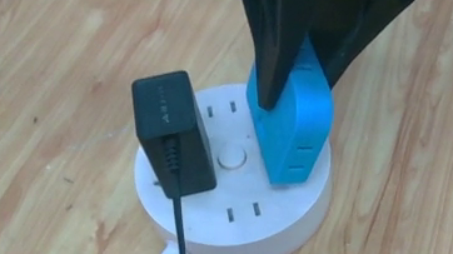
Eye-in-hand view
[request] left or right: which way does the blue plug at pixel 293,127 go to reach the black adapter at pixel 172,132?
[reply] Left.
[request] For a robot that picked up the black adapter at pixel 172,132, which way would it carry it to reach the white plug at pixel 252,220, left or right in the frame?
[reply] Right.
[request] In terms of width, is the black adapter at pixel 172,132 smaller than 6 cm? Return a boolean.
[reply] True
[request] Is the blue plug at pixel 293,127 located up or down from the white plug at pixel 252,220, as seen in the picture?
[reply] Up.
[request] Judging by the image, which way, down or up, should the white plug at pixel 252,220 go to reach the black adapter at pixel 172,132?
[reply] Up.
